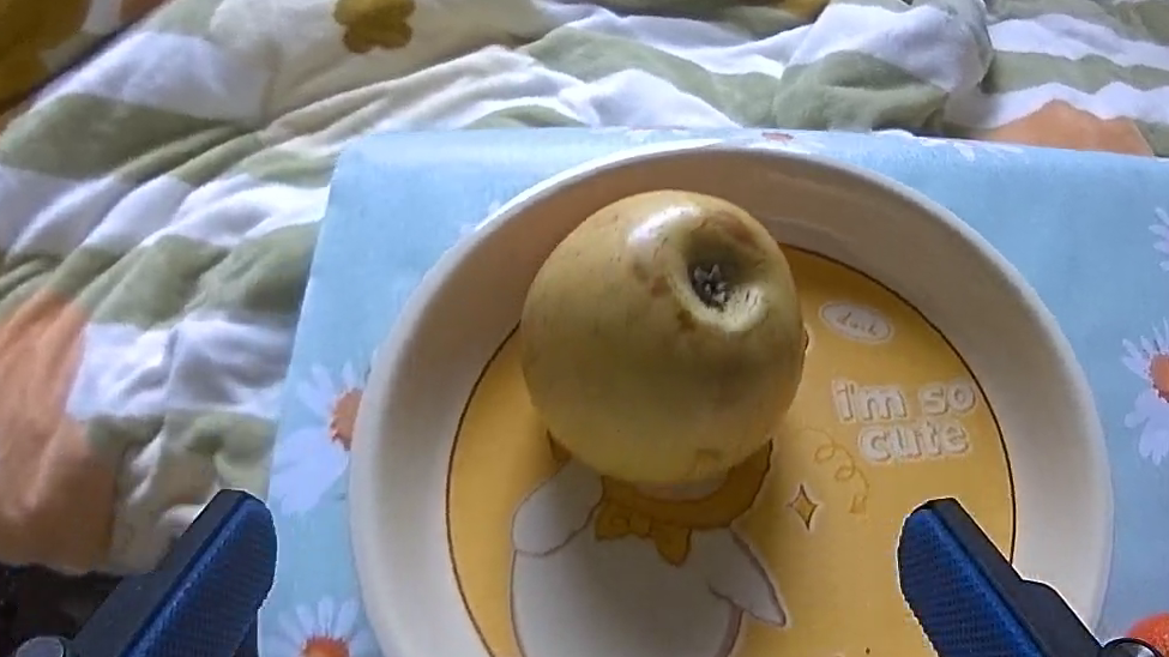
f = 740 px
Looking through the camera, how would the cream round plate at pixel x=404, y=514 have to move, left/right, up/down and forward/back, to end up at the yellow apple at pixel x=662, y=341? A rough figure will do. right by 61 mm, up by 45 mm, back by 19 mm
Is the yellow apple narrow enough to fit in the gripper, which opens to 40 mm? nope
